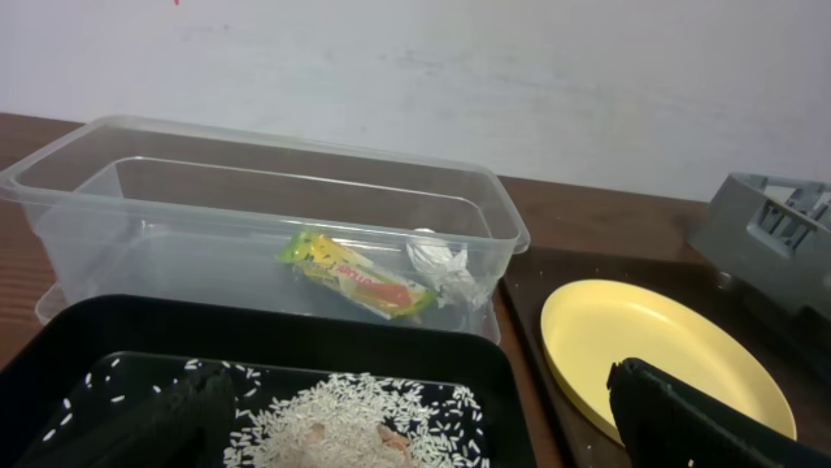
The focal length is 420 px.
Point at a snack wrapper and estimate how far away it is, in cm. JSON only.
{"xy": [333, 265], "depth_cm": 27.0}
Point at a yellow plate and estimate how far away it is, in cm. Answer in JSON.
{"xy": [610, 323], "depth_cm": 37.9}
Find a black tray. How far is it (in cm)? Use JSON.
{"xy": [151, 332], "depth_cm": 26.3}
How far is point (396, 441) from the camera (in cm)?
24.9
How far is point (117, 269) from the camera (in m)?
0.258
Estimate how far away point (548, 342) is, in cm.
33.3
